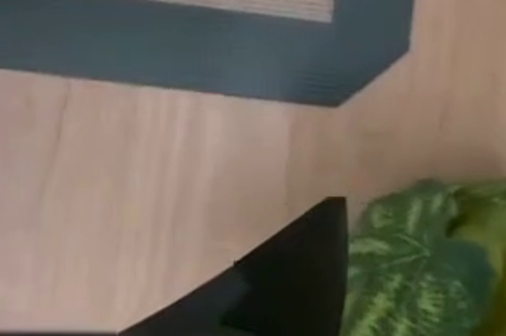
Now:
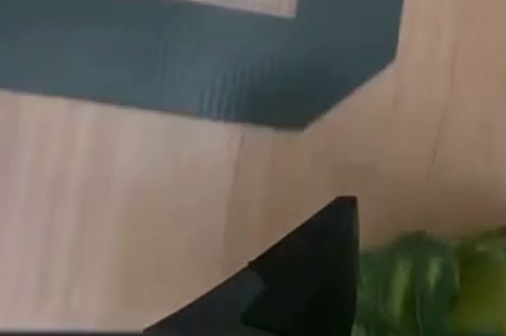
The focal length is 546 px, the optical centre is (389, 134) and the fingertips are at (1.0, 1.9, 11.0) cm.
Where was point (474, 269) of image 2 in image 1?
[466, 201]
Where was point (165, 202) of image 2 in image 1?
[240, 161]
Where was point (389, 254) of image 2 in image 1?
[406, 194]
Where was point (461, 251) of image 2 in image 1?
[460, 192]
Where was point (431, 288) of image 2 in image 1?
[434, 214]
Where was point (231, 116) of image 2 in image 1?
[284, 98]
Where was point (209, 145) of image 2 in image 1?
[270, 118]
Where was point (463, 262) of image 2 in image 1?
[460, 199]
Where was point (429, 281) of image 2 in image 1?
[434, 210]
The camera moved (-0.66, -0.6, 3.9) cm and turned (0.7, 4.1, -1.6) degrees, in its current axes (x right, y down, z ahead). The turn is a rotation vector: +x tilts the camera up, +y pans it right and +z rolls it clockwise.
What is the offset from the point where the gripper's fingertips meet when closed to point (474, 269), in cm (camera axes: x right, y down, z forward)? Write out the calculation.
Match in image 1: (466, 201)
Lens distortion: small
Corrected for the turn = (466, 201) rotated by (-0.7, -4.1, 1.6) degrees = (425, 209)
Shift in y = 209 - 269 = -60 px
Pixels from centre = 209 - 134 = 75 px
Depth = (focal length * move down - pixels from centre * move ahead) / shift = (546 * (-0.6) - 75 * 3.9) / (-60) = (-327.6 - 292.5) / (-60) = -620.1 / (-60) = 10.3 cm
Right of the camera = (x - centre x) * depth / focal length = (474 - 389) * 10.3 / 546 = 1.6 cm
Down from the camera = (y - centre y) * depth / focal length = (269 - 134) * 10.3 / 546 = 2.5 cm
From the fingertips = (right, down, depth) - fingertips = (1.6, 2.5, 10.3) - (1.0, 1.9, 11.0) = (0.6, 0.6, -0.7) cm
Between the fingers? yes
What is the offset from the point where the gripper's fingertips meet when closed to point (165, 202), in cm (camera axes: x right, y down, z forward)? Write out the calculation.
Match in image 1: (240, 161)
Lens distortion: small
Corrected for the turn = (240, 161) rotated by (-0.7, -4.1, 1.6) degrees = (196, 164)
Shift in y = 164 - 202 = -38 px
Pixels from centre = 164 - 134 = 30 px
Depth = (focal length * move down - pixels from centre * move ahead) / shift = (546 * (-0.6) - 30 * 3.9) / (-38) = (-327.6 - 117) / (-38) = -444.6 / (-38) = 11.7 cm
Right of the camera = (x - centre x) * depth / focal length = (165 - 389) * 11.7 / 546 = -4.8 cm
Down from the camera = (y - centre y) * depth / focal length = (202 - 134) * 11.7 / 546 = 1.5 cm
From the fingertips = (right, down, depth) - fingertips = (-4.8, 1.5, 11.7) - (1.0, 1.9, 11.0) = (-5.8, -0.4, 0.7) cm
Between the fingers? no
